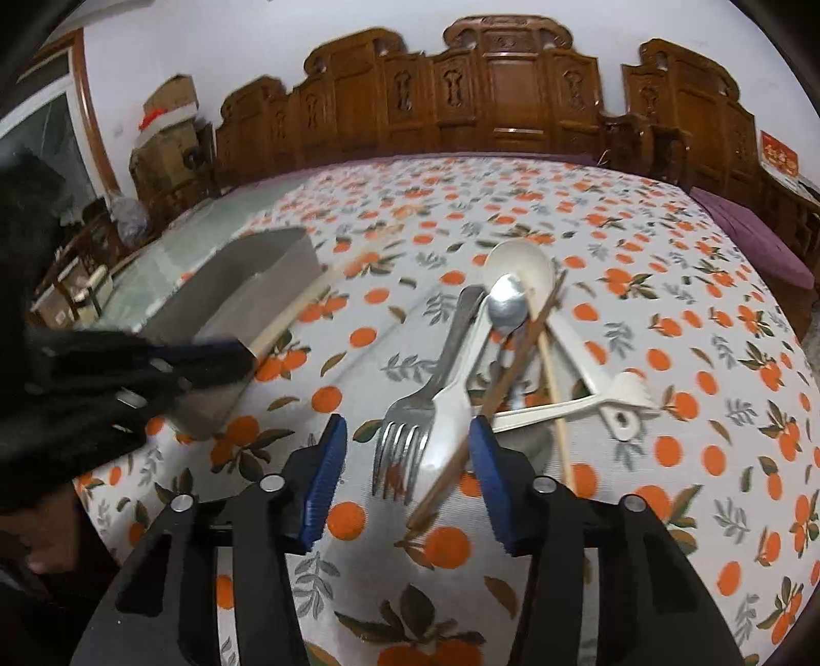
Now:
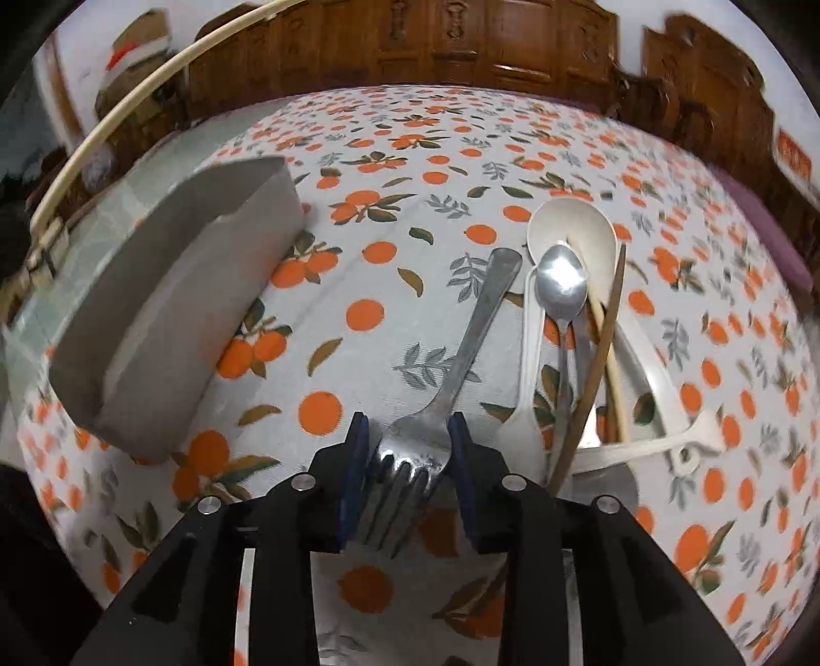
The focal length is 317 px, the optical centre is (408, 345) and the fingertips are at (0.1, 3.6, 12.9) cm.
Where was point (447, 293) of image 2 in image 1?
[422, 320]
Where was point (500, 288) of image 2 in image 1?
[468, 315]
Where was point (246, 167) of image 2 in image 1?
[276, 235]
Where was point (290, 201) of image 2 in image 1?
[312, 262]
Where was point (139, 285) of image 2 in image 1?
[190, 321]
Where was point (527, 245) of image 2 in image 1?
[484, 280]
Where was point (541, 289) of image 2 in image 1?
[489, 309]
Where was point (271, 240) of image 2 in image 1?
[298, 290]
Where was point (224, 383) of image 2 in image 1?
[259, 385]
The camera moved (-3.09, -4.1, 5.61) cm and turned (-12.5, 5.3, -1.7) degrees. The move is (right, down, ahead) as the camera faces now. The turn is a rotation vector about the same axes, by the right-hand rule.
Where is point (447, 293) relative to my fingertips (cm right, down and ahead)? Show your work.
Same point in image 1: (422, 320)
Lens distortion: small
Without the rotation = (422, 320) rotated by (12.5, -5.3, 1.7) degrees = (394, 248)
Parallax in x = 394 - 447 = -53 px
Pixels from centre = 394 - 408 = -14 px
Depth = (focal length × move right - pixels from centre × move ahead) / parallax = (317 × (-3.09) - (-14) × 5.61) / (-53) = (-979.53 - (-78.54)) / (-53) = -900.99 / (-53) = 17.0 cm
Right of the camera ≈ 2.2 cm
Down from the camera ≈ -2.9 cm
From the fingertips = (right, down, depth) - fingertips = (2.2, -2.9, 17.0) - (0.1, 3.6, 12.9) = (2.1, -6.5, 4.1) cm
Is that point where the fingertips would close? no
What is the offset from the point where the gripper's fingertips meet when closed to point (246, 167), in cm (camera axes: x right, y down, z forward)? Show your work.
Same point in image 1: (276, 235)
Lens distortion: too large to triangulate
Depth by eye ≈ 19.2 cm
Right of the camera ≈ -12.5 cm
Down from the camera ≈ -13.8 cm
From the fingertips = (right, down, depth) - fingertips = (-12.5, -13.8, 19.2) - (0.1, 3.6, 12.9) = (-12.6, -17.4, 6.3) cm
Is that point where the fingertips would close? no
